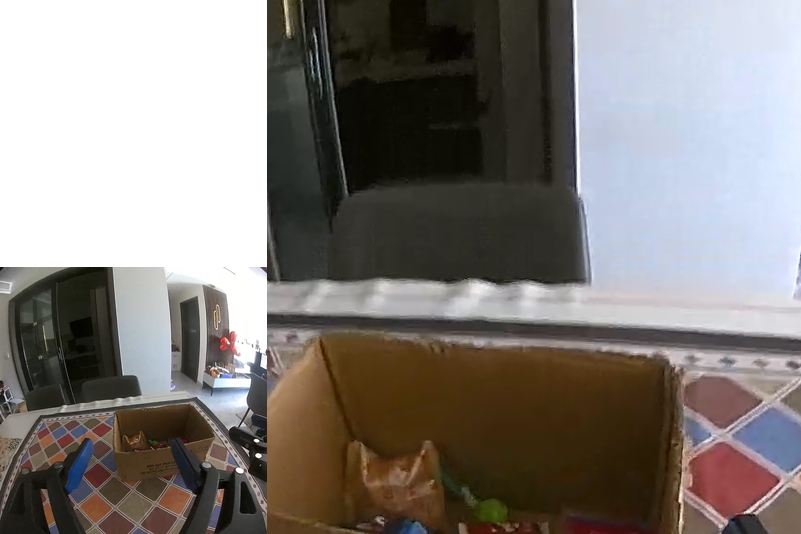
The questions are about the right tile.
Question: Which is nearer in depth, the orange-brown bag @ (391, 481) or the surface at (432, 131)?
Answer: the orange-brown bag @ (391, 481)

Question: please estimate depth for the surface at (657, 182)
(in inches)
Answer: I'd estimate 55.5 inches.

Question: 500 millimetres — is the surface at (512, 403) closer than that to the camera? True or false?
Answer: True.

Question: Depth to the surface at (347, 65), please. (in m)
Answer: Roughly 3.474 metres from the viewpoint.

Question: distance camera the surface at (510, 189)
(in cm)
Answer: Somewhere near 77.7 centimetres.

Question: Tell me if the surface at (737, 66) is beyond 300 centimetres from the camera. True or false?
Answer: False.

